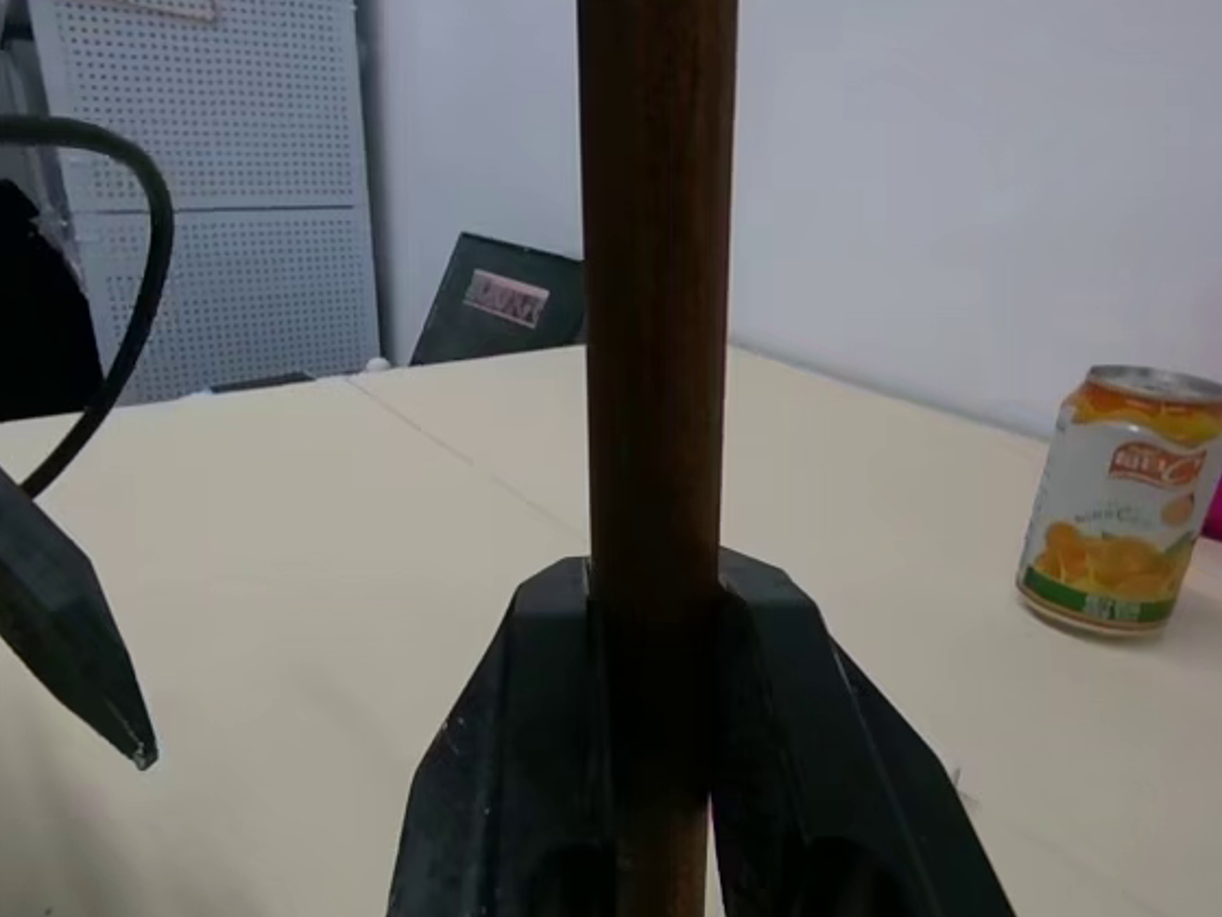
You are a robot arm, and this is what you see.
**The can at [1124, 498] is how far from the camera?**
0.350 meters

